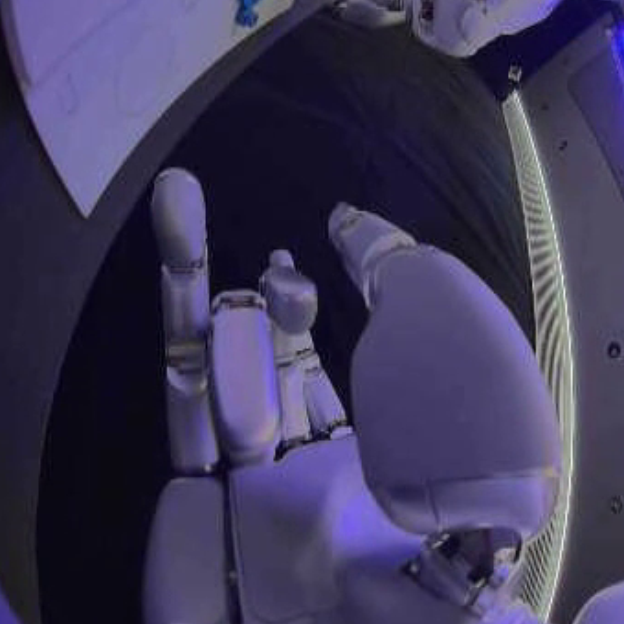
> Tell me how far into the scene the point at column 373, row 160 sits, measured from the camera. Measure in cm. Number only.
86.3
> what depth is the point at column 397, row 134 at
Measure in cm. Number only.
96.6
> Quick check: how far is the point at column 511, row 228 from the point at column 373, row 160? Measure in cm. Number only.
116.8
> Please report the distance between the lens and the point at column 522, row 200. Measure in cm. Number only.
149.9
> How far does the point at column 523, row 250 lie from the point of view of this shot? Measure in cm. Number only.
128.4
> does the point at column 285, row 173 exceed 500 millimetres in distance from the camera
Yes
